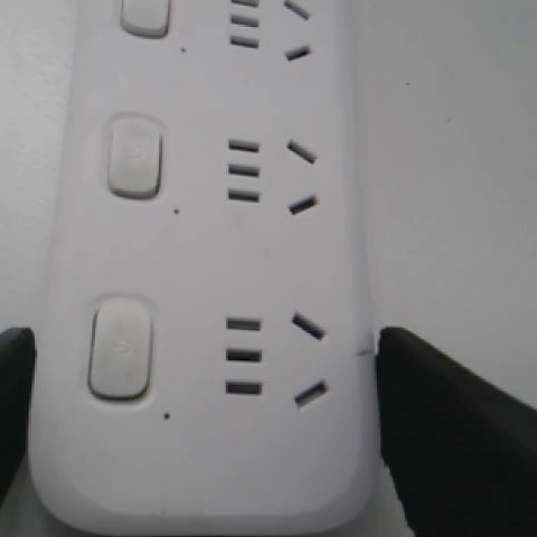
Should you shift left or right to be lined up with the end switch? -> Left for the end switch.
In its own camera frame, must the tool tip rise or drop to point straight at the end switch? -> Up from the camera's view.
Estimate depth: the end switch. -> 11 cm or so.
